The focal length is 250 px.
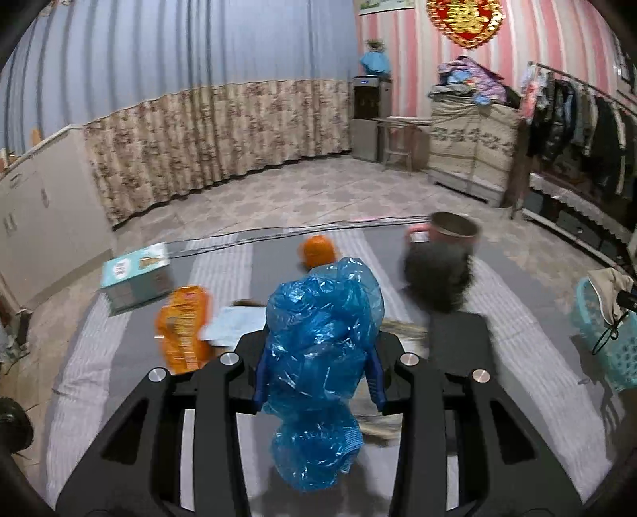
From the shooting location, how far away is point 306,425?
8.2 cm

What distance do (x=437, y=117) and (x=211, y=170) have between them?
205.8cm

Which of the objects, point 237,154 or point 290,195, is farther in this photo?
point 237,154

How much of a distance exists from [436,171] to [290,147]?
4.926 ft

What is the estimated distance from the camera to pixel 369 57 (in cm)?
202.6

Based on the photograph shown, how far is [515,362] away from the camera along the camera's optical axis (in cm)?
18.1

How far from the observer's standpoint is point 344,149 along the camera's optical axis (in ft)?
9.226

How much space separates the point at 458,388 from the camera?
0.061 meters

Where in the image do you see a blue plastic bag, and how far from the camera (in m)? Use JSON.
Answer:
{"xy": [319, 350], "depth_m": 0.080}

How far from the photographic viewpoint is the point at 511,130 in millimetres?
1250

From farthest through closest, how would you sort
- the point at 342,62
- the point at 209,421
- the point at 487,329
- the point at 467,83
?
the point at 342,62, the point at 467,83, the point at 487,329, the point at 209,421

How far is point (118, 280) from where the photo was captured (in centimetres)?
23.8

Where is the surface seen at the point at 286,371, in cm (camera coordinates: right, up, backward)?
(-1.1, -4.2, -7.9)

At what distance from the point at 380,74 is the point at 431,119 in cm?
93.0

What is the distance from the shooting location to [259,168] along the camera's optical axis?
92.61 inches

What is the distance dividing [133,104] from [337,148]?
2275 mm

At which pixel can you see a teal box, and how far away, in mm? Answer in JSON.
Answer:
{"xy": [136, 275], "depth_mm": 251}

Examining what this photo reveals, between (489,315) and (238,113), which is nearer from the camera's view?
(489,315)

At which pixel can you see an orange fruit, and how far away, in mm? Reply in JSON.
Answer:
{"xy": [317, 248], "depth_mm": 313}

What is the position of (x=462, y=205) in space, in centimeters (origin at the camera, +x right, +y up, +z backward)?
(111.6, 36.7, -164.6)

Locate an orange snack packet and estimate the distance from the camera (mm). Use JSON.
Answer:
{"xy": [185, 329], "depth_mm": 210}
